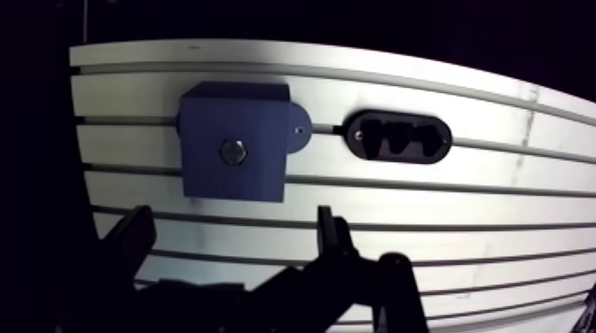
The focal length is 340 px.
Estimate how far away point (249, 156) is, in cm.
23.2
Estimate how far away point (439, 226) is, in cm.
35.3
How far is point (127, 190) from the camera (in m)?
0.318
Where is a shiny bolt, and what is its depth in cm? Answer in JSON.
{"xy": [232, 151], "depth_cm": 22.9}
